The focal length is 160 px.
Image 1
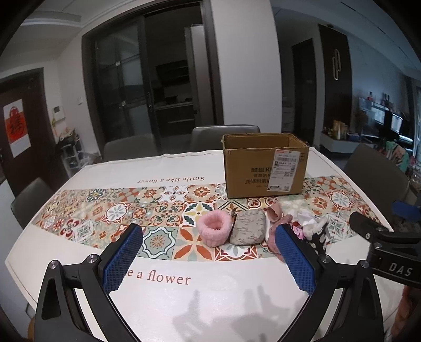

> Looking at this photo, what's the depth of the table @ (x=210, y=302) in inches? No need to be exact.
Roughly 9 in.
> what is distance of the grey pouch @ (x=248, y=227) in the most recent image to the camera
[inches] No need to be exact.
Looks like 13 in.
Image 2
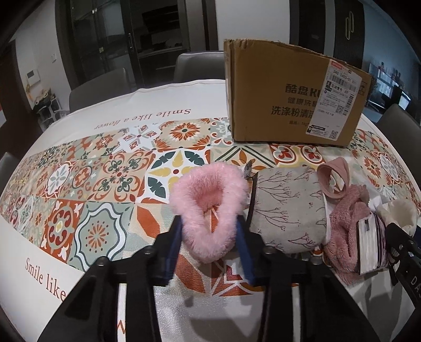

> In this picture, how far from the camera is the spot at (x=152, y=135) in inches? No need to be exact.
That's 11 in.
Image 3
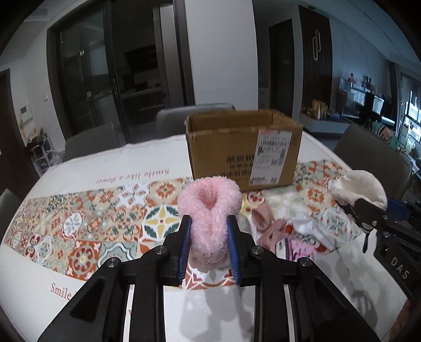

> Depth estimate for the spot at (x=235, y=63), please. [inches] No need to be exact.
The spot at (x=235, y=63) sits about 44 in away.
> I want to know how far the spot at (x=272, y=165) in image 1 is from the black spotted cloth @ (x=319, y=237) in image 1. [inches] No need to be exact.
Roughly 9 in.
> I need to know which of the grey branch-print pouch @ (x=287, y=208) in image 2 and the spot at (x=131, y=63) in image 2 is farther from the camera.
That would be the spot at (x=131, y=63) in image 2.
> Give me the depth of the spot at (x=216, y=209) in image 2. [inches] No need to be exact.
Roughly 7 in from the viewpoint.
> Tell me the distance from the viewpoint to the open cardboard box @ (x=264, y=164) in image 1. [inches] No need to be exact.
16 in from the camera.
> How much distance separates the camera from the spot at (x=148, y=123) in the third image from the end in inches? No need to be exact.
About 65 in.
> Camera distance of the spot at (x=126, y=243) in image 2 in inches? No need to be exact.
Maybe 6 in.
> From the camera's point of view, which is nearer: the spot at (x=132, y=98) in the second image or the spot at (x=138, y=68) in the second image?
That would be the spot at (x=132, y=98) in the second image.
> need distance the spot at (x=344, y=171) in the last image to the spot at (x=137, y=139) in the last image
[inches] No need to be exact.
About 113 in apart.
